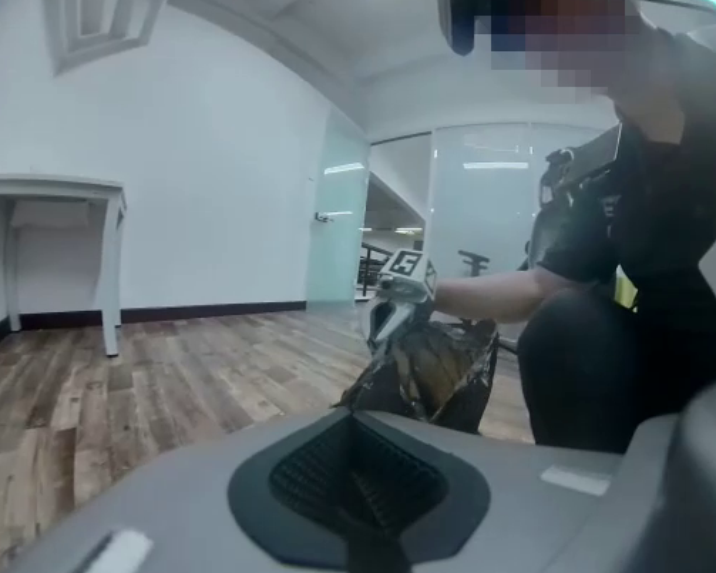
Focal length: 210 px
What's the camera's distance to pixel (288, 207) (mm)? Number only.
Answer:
2066
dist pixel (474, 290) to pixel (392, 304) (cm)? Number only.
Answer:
16.8
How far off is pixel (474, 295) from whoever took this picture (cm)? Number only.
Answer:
39.1
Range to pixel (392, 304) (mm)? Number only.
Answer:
384
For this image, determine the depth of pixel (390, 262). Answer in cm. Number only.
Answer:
41.2
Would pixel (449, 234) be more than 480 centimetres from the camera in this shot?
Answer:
no
